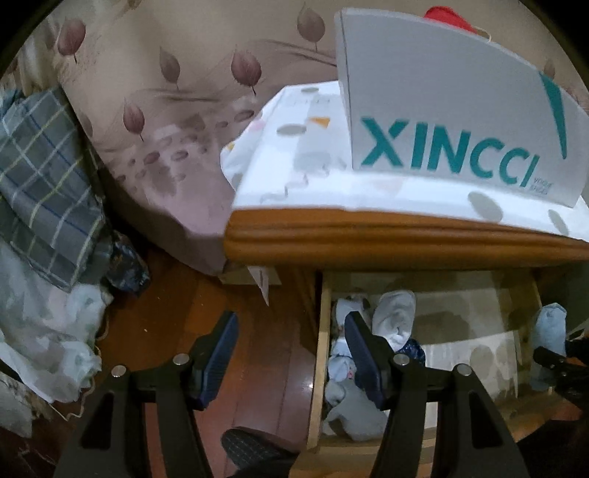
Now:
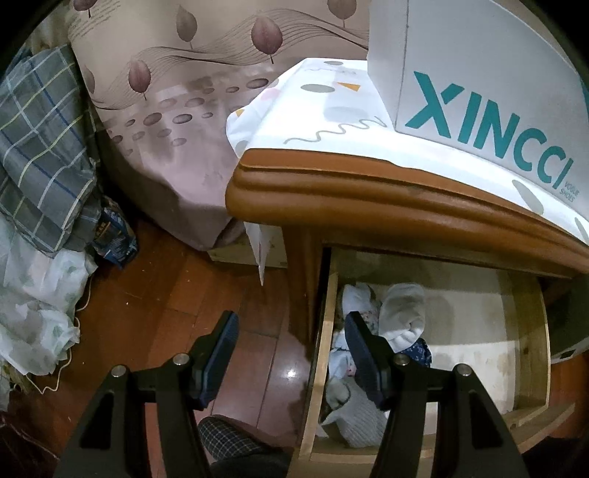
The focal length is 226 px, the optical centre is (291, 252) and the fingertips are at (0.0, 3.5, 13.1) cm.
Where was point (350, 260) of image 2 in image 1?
[345, 275]
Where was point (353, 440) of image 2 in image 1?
[355, 434]
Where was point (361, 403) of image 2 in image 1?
[361, 402]
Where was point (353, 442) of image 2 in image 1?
[356, 437]
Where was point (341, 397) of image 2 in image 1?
[338, 396]
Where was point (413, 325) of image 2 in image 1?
[401, 329]
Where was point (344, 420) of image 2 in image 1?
[344, 417]
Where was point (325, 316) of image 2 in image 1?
[321, 328]
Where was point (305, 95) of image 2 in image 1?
[279, 142]
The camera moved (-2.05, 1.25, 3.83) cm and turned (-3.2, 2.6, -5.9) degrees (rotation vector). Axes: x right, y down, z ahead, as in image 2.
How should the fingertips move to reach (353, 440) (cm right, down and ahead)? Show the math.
In image 1: (355, 434)
Lens distortion: too large to triangulate
Depth by eye ≈ 15.9 cm
Right of the camera ≈ 6.1 cm
Down from the camera ≈ 18.4 cm
Offset = (right, down, depth) - fingertips = (6.1, 18.4, 15.9) - (0.0, 3.5, 13.1) = (6.1, 14.9, 2.8) cm
If I closed now, would that point be between the fingertips? no
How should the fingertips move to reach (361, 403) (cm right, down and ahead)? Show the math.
In image 1: (361, 402)
Lens distortion: too large to triangulate
Depth by eye ≈ 16.5 cm
Right of the camera ≈ 6.3 cm
Down from the camera ≈ 13.6 cm
Offset = (right, down, depth) - fingertips = (6.3, 13.6, 16.5) - (0.0, 3.5, 13.1) = (6.3, 10.1, 3.4) cm
If I closed now, would that point be between the fingertips? no
